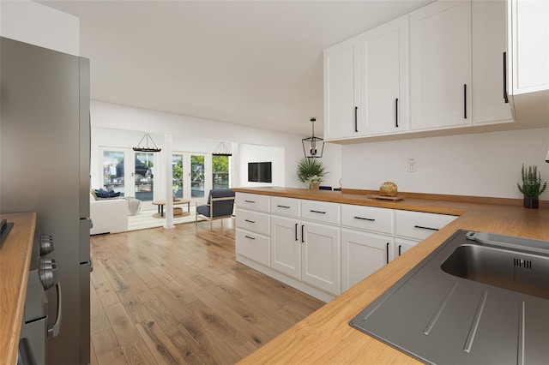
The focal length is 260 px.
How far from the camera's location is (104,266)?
10.4 ft

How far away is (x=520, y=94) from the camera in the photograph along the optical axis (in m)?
0.93

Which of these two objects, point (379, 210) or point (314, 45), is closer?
point (379, 210)

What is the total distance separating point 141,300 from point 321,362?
247 cm

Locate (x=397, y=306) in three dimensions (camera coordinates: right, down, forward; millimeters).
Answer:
(252, 254, 527)

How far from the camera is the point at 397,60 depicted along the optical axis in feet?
6.69

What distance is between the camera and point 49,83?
136 cm

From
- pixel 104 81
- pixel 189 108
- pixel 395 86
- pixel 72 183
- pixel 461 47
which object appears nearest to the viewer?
pixel 72 183

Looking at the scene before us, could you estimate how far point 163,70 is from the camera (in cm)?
318

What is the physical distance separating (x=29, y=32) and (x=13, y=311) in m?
2.21

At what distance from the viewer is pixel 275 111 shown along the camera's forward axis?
5.21 meters

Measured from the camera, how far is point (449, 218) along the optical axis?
1606 mm

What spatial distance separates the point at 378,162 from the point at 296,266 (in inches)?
51.9

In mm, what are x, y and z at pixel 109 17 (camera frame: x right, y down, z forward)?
(-1353, -1353, 2109)

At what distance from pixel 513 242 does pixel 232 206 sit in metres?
5.05

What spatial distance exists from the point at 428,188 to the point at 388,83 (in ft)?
3.17

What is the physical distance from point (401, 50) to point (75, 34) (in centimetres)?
255

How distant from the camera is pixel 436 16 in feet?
6.06

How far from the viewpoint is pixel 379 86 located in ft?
7.05

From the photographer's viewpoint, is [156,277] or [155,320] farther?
[156,277]

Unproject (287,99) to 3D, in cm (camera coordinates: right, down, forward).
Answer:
(23, -142, 440)

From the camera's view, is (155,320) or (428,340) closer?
(428,340)

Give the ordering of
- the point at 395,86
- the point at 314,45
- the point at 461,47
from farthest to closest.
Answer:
1. the point at 314,45
2. the point at 395,86
3. the point at 461,47
